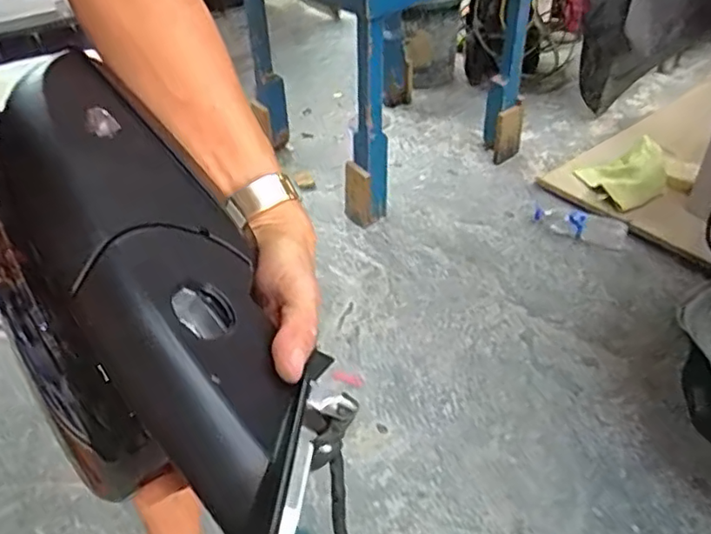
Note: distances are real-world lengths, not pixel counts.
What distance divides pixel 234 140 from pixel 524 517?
0.795m

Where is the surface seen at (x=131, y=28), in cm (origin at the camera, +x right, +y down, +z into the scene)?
(-13.8, -14.7, 36.0)

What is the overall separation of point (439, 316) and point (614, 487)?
0.463 metres

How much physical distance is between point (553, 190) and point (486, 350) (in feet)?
1.874

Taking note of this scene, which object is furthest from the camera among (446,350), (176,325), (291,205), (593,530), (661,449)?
(446,350)

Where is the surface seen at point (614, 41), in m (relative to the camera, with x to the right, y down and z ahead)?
(0.748, -0.653, 1.694)

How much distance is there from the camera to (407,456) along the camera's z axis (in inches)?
39.96

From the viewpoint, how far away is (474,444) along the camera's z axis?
102.3 cm

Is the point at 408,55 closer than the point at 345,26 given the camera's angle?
Yes

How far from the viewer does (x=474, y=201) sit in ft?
5.093

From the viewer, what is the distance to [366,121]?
4.371 ft

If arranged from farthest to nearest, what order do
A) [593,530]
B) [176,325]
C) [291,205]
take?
[593,530] → [291,205] → [176,325]

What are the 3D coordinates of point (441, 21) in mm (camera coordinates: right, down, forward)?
(282, -810, 1929)

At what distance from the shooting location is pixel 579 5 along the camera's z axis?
7.158 ft

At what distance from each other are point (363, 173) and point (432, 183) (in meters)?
0.303

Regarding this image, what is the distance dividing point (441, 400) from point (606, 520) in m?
0.328

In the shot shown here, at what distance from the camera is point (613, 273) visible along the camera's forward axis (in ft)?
4.408

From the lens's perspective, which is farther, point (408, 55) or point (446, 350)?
point (408, 55)

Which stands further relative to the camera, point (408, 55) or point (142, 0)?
point (408, 55)

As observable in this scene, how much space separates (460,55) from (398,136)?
0.547 m

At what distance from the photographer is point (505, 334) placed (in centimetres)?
120.8

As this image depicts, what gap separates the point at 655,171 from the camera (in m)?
1.500

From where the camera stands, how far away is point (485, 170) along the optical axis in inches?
65.06
